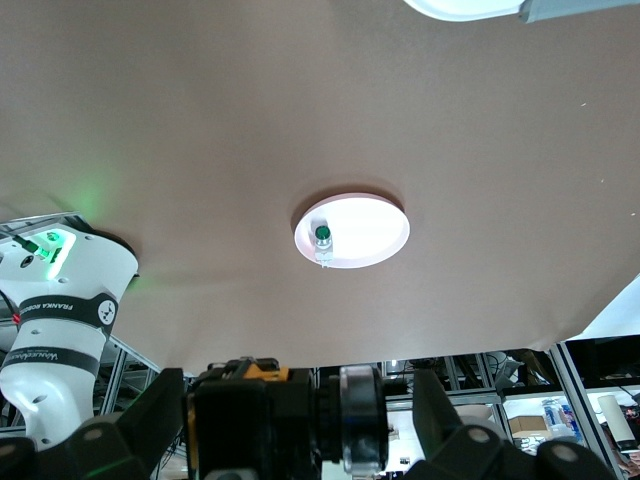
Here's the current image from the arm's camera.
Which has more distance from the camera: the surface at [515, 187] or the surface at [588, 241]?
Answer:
surface at [588, 241]
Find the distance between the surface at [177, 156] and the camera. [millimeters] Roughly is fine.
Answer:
489
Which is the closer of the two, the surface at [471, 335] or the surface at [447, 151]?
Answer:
surface at [447, 151]
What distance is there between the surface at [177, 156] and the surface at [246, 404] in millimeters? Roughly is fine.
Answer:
406
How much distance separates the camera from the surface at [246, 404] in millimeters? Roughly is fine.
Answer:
158
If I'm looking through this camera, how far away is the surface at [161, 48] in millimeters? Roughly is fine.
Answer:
379
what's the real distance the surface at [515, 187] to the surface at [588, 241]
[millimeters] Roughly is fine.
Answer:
241
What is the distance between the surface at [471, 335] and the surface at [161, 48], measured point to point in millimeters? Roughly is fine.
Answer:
939
